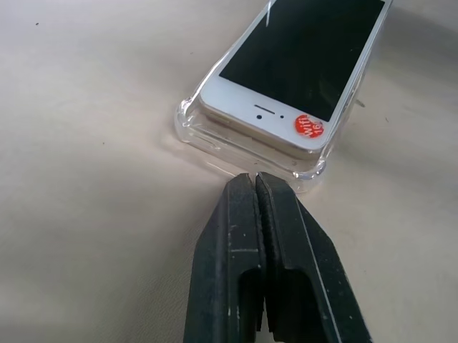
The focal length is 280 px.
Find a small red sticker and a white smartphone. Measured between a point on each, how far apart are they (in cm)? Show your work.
Small red sticker: at (310, 128), depth ≈ 10.2 cm
White smartphone: at (285, 82), depth ≈ 11.3 cm
Gap across the image ≈ 2.2 cm
Depth gap = 11.3 - 10.2 = 1.1 cm
Total distance = sqrt(gap across the image^2 + depth gap^2) = sqrt(2.2^2 + 1.1^2) = 2.5 cm
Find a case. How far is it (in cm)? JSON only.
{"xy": [240, 149], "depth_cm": 10.6}
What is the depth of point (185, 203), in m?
0.099
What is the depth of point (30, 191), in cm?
9.4
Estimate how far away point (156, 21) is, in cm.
14.0
